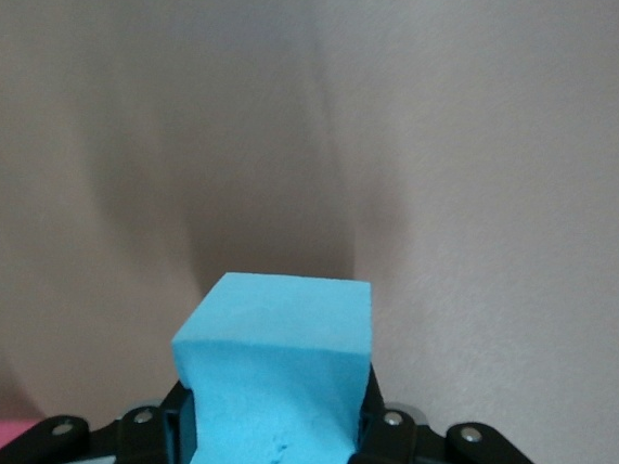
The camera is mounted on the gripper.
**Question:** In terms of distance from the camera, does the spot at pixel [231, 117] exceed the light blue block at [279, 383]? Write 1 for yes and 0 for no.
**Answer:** 1

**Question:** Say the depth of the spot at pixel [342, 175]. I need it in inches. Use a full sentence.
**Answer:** Looking through the camera, the spot at pixel [342, 175] is about 7.5 in away.

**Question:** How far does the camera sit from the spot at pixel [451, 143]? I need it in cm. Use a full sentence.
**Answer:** The range from the camera to the spot at pixel [451, 143] is 18.2 cm.

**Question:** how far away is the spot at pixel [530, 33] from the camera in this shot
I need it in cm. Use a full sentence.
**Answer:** The distance between the lens and the spot at pixel [530, 33] is 17.2 cm.

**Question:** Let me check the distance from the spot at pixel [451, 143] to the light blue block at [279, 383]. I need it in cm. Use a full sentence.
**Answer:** Going straight from the spot at pixel [451, 143] to the light blue block at [279, 383] covers 12.5 cm.

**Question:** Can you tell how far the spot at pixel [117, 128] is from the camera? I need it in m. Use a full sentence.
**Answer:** The distance between the lens and the spot at pixel [117, 128] is 0.200 m.

